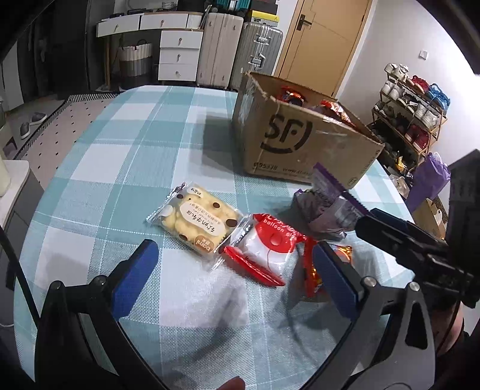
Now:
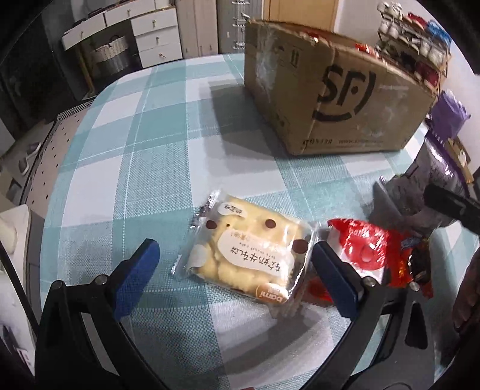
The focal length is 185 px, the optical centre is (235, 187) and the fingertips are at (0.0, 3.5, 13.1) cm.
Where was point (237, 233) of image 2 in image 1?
[194, 204]
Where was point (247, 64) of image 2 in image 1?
[236, 105]
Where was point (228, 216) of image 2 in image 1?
[192, 194]
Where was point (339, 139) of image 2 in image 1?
[283, 167]
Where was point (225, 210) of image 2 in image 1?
[191, 191]
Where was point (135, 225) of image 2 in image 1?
[129, 190]
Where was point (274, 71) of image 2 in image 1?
[247, 113]
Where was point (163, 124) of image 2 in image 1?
[165, 133]
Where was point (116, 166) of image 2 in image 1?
[124, 151]
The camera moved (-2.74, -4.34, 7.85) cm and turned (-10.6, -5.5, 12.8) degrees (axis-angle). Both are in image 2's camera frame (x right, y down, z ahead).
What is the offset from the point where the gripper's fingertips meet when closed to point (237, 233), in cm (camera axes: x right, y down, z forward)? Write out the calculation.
In image 1: (194, 204)
Lens distortion: small
With the camera's turn undone = (194, 204) rotated by (10.6, 5.5, -12.8) degrees = (213, 176)
Shift in y = 176 - 233 = -57 px
Pixels from centre = 176 - 187 = -11 px
Depth = (focal length * move down - pixels from centre * move ahead) / shift = (185 * (-4.34) - (-11) * 7.85) / (-57) = (-802.9 - (-86.35)) / (-57) = -716.55 / (-57) = 12.6 cm
Right of the camera = (x - centre x) * depth / focal length = (237 - 235) * 12.6 / 185 = 0.1 cm
Down from the camera = (y - centre y) * depth / focal length = (233 - 187) * 12.6 / 185 = 3.1 cm
Offset = (right, down, depth) - fingertips = (0.1, 3.1, 12.6) - (0.0, 3.5, 13.1) = (0.1, -0.4, -0.5) cm
Would closing now pinch that exact spot? yes
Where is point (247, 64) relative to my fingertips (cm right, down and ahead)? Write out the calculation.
In image 1: (236, 105)
Lens distortion: too large to triangulate
Depth by eye ~ 22.7 cm
Right of the camera ~ 1.8 cm
Down from the camera ~ -18.0 cm
Offset = (right, down, depth) - fingertips = (1.8, -18.0, 22.7) - (0.0, 3.5, 13.1) = (1.8, -21.5, 9.6) cm
Would closing now pinch that exact spot? no
